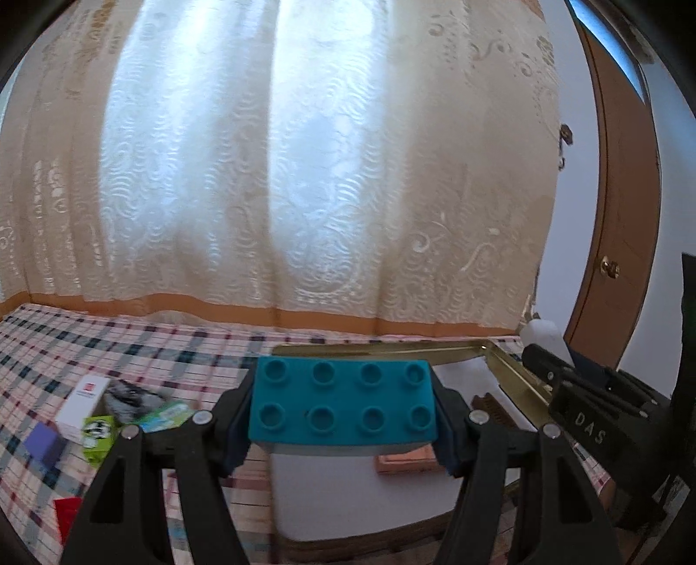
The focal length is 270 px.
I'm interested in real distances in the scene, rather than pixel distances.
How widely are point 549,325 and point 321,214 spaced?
0.274m

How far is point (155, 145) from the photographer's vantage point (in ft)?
0.861

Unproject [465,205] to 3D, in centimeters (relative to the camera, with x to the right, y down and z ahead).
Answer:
(17.5, -12.9, 32.8)

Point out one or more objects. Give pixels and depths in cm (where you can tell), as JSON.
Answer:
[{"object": "gold-rimmed tray", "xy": [513, 370], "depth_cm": 27.3}, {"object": "green box", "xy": [100, 437]}, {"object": "white box", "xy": [83, 404]}, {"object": "curtain", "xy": [305, 174], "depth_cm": 29.6}, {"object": "teal studded toy brick", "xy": [344, 402], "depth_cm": 8.2}, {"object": "purple block", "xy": [44, 443]}]

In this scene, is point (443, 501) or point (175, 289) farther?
point (175, 289)

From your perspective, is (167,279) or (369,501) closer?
(369,501)

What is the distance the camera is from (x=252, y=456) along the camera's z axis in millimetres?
185

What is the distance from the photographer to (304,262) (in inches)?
13.62

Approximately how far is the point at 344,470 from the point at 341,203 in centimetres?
28.3

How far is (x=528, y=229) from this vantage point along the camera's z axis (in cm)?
35.1

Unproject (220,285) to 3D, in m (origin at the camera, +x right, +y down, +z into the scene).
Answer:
(-0.167, -0.017, 0.343)

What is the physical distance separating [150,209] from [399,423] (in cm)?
40.2

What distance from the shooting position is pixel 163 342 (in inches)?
11.88

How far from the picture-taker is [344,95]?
0.247 m

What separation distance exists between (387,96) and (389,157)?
0.280ft

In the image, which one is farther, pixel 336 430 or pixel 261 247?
pixel 261 247

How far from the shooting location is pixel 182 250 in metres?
0.332

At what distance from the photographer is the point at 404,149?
12.20 inches
